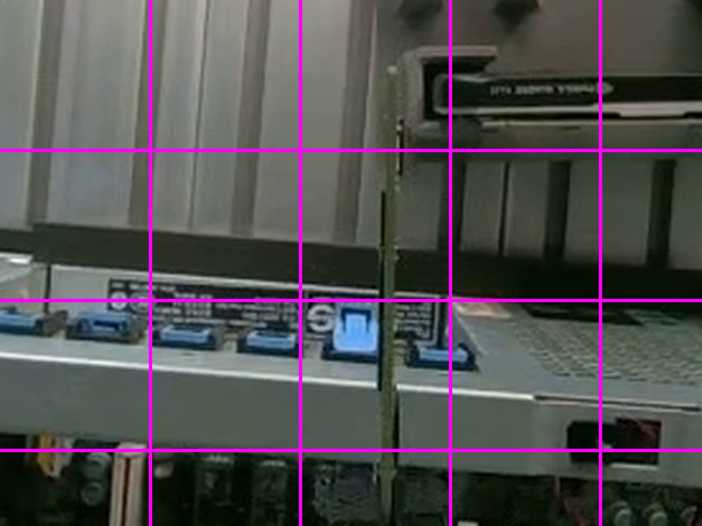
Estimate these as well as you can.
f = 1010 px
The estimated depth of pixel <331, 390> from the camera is 0.218m.
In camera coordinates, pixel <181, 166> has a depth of 0.381m.
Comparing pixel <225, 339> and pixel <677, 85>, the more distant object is pixel <677, 85>.
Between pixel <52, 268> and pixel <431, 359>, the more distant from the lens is pixel <52, 268>.
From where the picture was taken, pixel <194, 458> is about 0.373m away.
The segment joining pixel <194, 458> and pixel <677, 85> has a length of 0.212m.
